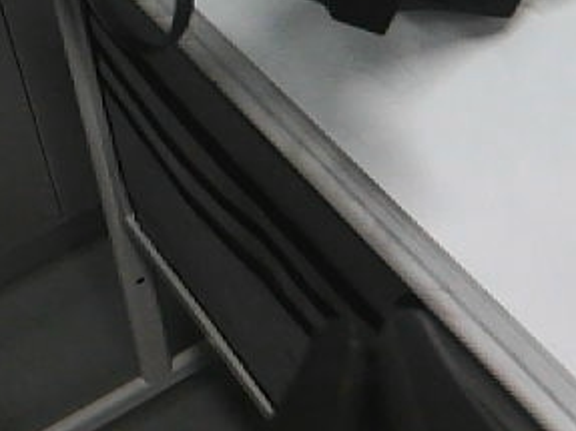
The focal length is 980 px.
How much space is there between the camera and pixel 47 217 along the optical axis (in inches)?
52.09

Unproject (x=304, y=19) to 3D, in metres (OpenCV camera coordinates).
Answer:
(0.007, -0.092, 0.454)

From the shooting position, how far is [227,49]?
47.8 centimetres

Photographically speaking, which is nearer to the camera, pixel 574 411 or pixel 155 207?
pixel 574 411

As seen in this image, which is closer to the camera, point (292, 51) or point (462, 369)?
point (462, 369)

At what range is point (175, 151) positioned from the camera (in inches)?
28.86

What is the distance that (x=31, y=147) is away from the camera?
3.998 feet

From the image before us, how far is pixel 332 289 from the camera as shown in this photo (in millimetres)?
582

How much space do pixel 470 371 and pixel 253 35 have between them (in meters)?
0.193

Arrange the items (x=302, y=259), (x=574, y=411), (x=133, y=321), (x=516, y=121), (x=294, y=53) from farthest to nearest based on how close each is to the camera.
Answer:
(x=133, y=321)
(x=302, y=259)
(x=294, y=53)
(x=516, y=121)
(x=574, y=411)

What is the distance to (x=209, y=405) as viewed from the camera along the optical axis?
1320mm

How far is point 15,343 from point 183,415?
0.260 meters

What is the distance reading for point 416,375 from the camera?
0.097m

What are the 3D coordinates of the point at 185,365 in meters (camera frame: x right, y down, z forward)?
(-0.127, 0.188, 1.281)

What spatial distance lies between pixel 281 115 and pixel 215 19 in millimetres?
74

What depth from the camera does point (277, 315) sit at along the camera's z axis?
69.8 cm

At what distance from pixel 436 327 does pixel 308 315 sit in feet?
0.839

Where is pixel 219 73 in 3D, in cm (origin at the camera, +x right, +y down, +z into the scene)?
(-3.3, -6.9, 47.5)

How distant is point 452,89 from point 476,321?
0.097m

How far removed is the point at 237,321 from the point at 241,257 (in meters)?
0.112

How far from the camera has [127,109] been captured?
0.796m

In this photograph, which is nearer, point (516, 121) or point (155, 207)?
point (516, 121)

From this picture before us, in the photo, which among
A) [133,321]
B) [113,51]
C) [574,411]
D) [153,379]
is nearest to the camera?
[574,411]
